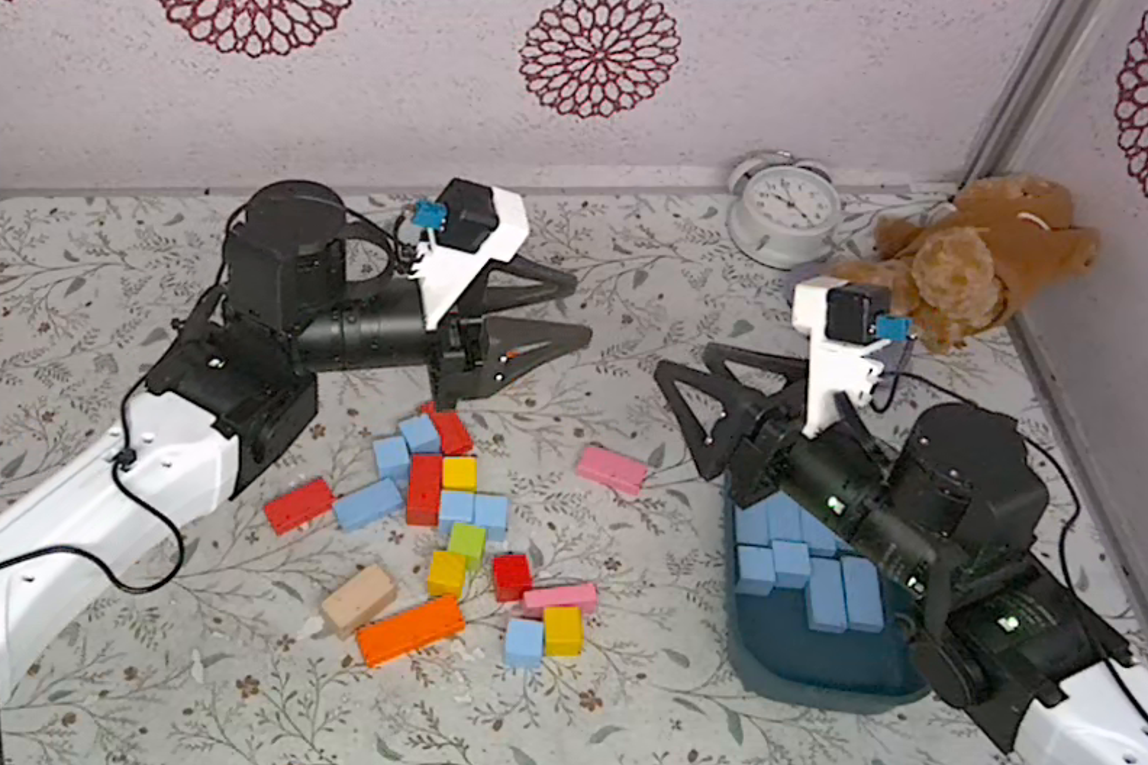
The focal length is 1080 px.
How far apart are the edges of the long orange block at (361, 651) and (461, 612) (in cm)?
9.1
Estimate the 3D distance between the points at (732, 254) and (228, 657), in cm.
67.9
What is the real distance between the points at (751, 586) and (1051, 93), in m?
0.640
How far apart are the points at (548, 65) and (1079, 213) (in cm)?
56.7
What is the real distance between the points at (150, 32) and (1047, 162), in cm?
96.9
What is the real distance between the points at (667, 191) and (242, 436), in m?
0.809
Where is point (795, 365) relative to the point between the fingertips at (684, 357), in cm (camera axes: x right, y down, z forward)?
6.5, 0.4, -2.7
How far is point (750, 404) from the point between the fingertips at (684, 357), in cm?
9.2
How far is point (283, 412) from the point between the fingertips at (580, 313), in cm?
20.7
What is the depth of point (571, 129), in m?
1.234
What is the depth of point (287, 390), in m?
0.613
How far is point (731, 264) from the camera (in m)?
1.183
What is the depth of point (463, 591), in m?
0.932
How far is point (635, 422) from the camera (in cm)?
104.9
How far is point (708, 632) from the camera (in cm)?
91.3
